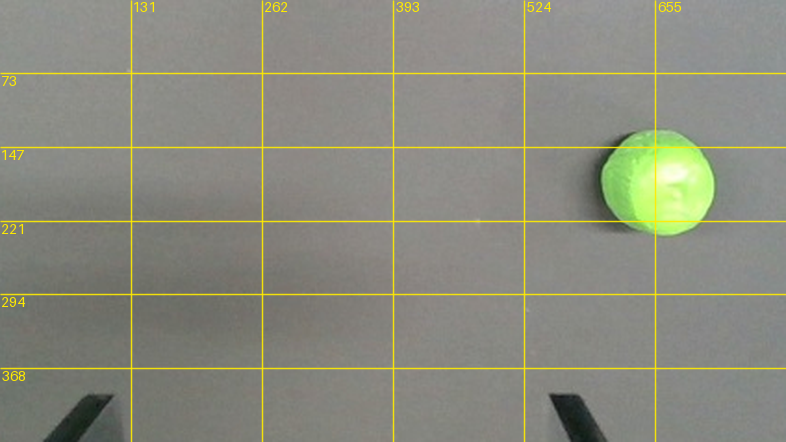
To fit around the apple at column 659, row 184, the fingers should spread 7.6 centimetres.
